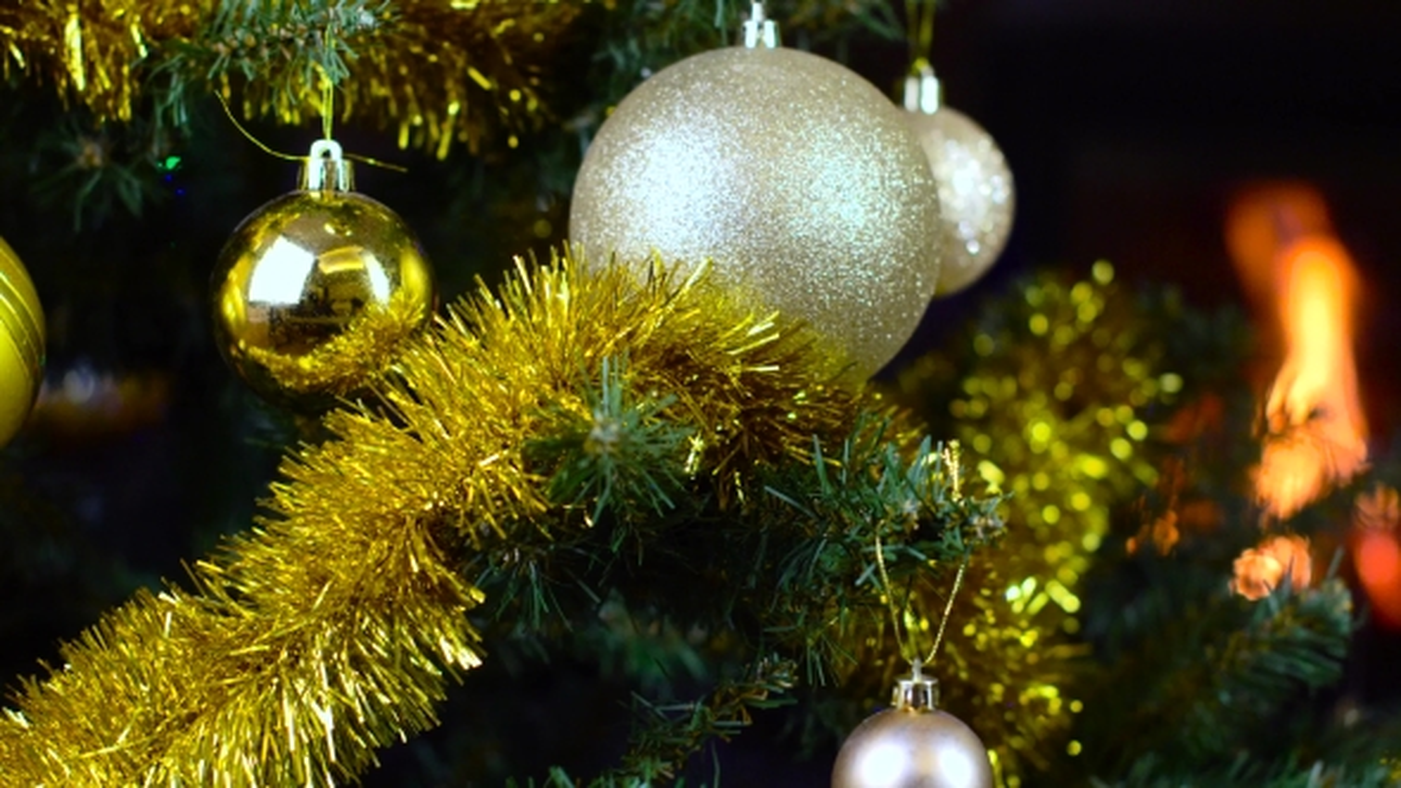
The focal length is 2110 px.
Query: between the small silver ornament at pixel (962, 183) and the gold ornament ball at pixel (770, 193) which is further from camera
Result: the small silver ornament
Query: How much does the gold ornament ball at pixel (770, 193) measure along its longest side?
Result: 9.3 centimetres
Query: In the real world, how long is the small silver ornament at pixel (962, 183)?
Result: 7.1 centimetres
